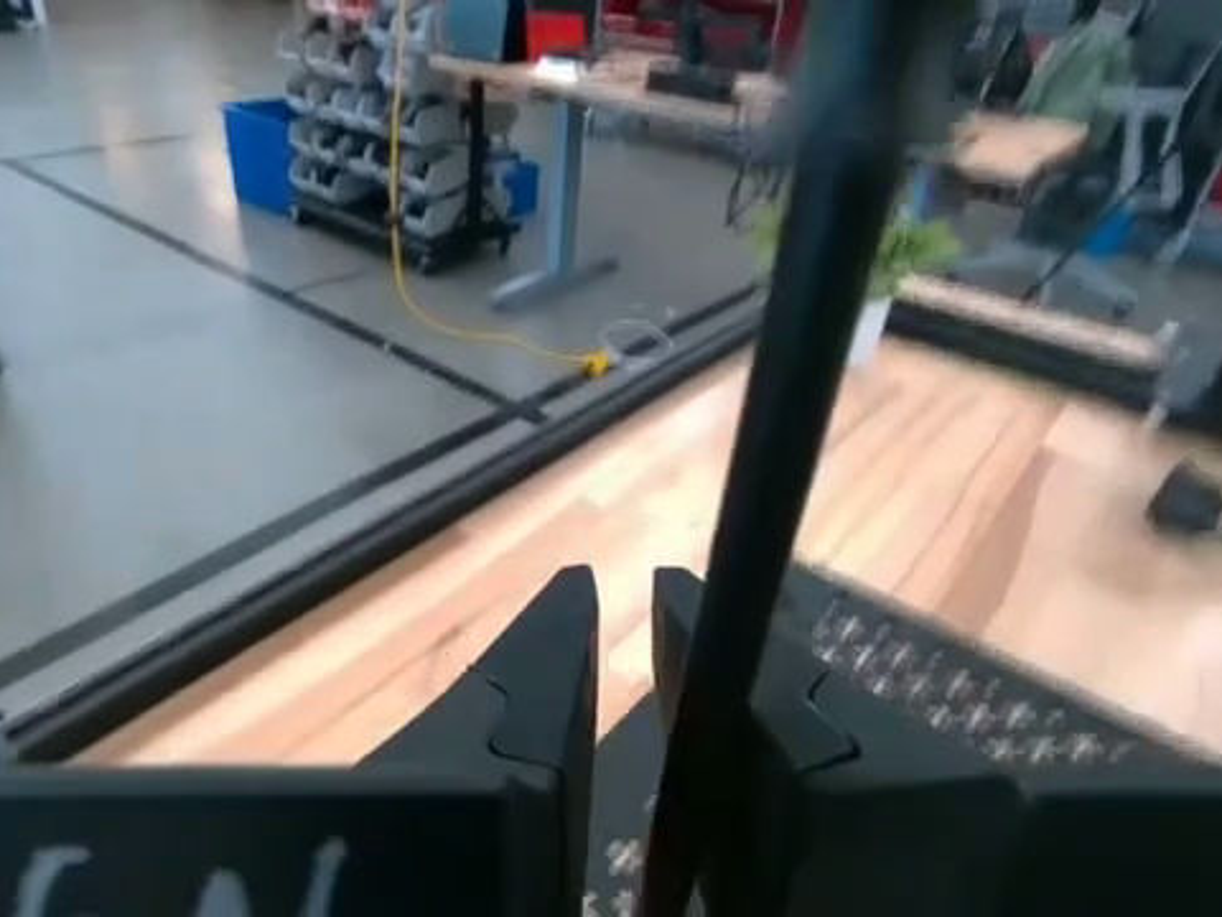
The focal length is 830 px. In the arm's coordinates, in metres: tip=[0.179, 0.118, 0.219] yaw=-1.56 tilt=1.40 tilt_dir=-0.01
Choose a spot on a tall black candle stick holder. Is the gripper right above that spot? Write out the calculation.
Tall black candle stick holder: at (790, 385)
Where the gripper would land: below the picture
Error right in the picture: about 0.004 m
Error up in the picture: about -0.031 m, ignoring height (the point only appears above the landing spot because of the viewpoint)
Picture right, in the arm's axes = (cos(yaw), sin(yaw)) = (cos(-1.56), sin(-1.56)) = (0.011, -1.000)
Picture up, in the arm's axes = (-sin(yaw), cos(yaw)) = (1.000, 0.011)
Move = error right * picture right + error up * picture up = 0.004 * (0.011, -1.000) + (-0.031) * (1.000, 0.011) = (-0.031, -0.004) m
Target = tip + move = (0.179, 0.118) + (-0.031, -0.004) = (0.148, 0.114) m
Distance to move = sqrt((-0.031)^2 + (-0.004)^2) = 0.031 m
Lined up (within 0.02 m)? 0.031 >= 0.02, so no
